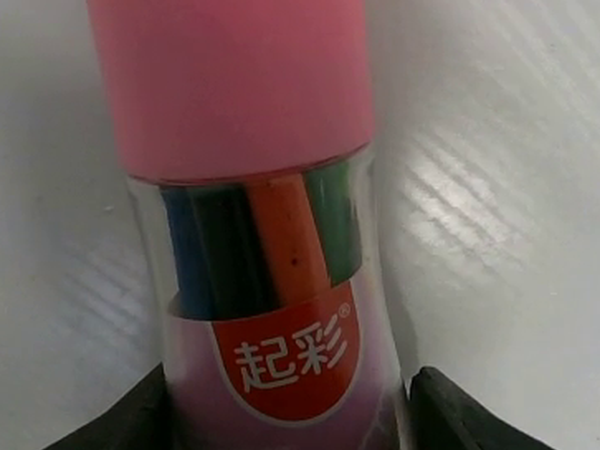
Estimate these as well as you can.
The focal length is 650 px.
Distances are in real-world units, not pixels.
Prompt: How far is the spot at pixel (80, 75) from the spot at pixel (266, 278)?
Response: about 5.7 cm

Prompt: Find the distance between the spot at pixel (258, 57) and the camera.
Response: about 9.7 cm

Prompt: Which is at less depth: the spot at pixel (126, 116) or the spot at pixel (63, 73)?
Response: the spot at pixel (126, 116)

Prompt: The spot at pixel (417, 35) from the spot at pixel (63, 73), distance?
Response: about 6.7 cm

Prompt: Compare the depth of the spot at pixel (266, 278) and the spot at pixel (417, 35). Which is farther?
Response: the spot at pixel (417, 35)

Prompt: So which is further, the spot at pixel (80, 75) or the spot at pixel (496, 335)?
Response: the spot at pixel (496, 335)

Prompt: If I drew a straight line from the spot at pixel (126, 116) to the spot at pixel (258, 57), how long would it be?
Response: about 2.4 cm

